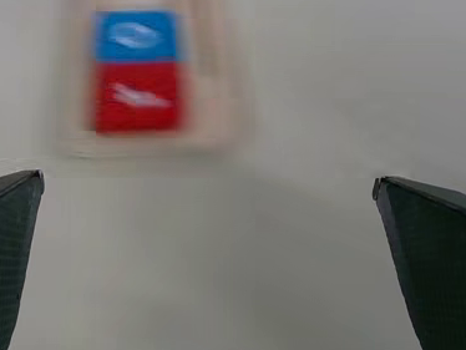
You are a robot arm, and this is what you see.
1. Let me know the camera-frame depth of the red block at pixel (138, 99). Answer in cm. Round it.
19 cm
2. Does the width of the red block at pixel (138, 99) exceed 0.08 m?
no
